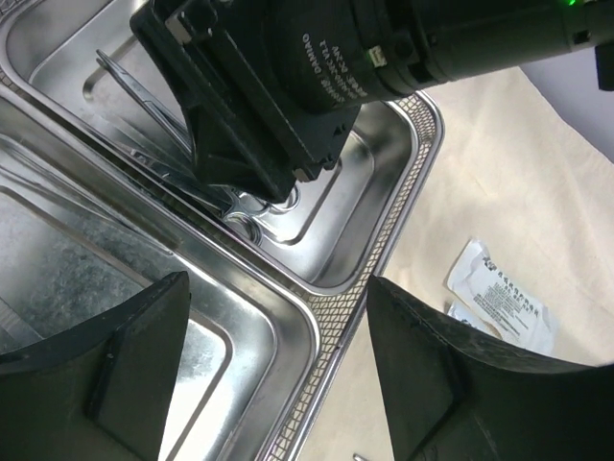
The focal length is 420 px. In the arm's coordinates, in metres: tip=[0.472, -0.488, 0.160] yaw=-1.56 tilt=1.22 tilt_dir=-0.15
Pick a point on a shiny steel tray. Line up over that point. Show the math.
Shiny steel tray: at (31, 211)
Where the gripper would land: (201, 319)
Gap right in the image ≈ -0.101 m
Gap up in the image ≈ 0.054 m
Image right, in the arm's axes = (cos(yaw), sin(yaw)) = (cos(-1.56), sin(-1.56)) = (0.011, -1.000)
Image up, in the arm's axes = (-sin(yaw), cos(yaw)) = (1.000, 0.011)
Move = gap right × image right + gap up × image up = -0.101 × (0.011, -1.000) + 0.054 × (1.000, 0.011) = (0.053, 0.102) m
New position = tip + move = (0.472, -0.488) + (0.053, 0.102) = (0.525, -0.386) m
Length of the move = √(0.053² + 0.102²) = 0.115 m
Already lined up (within 0.02 m)? 0.115 ≥ 0.02, so no
